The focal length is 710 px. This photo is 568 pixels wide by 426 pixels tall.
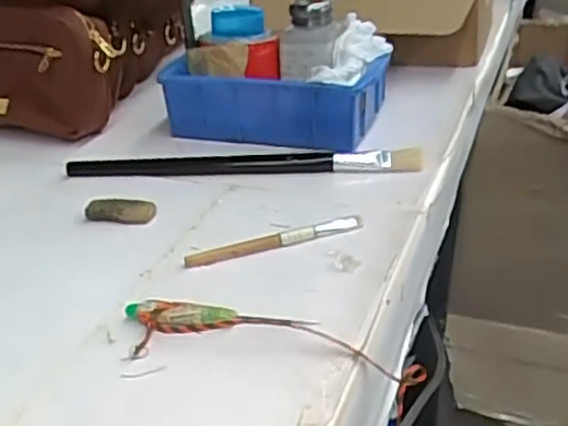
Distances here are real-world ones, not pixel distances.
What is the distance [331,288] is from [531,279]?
1.888 feet

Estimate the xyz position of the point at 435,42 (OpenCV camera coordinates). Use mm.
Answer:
(160, -181, 755)

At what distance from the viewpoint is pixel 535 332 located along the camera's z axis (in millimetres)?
1001

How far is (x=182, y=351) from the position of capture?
1.331 feet

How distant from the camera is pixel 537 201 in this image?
851 millimetres

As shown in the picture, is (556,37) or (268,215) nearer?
(268,215)

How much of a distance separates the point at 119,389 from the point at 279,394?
0.089 meters

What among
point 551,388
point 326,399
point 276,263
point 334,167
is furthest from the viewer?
point 551,388

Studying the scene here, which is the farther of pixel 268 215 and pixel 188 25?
pixel 188 25

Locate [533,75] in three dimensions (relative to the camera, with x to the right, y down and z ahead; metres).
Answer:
(0.396, -0.217, 1.131)

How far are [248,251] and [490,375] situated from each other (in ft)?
2.165

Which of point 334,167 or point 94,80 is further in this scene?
point 94,80

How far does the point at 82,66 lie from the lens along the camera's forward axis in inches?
26.55

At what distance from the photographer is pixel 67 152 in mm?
663

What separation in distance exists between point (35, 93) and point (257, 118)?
0.730 ft

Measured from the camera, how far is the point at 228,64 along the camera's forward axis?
2.279ft

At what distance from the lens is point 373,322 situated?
424 millimetres

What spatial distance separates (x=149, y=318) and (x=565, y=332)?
0.736 metres

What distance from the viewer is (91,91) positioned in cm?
69.7

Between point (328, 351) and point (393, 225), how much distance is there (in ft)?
0.497

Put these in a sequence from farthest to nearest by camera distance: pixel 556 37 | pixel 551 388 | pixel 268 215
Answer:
pixel 556 37 → pixel 551 388 → pixel 268 215

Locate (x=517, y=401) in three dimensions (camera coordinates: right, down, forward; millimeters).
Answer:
(335, 271, 1026)

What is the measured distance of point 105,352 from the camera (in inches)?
16.24
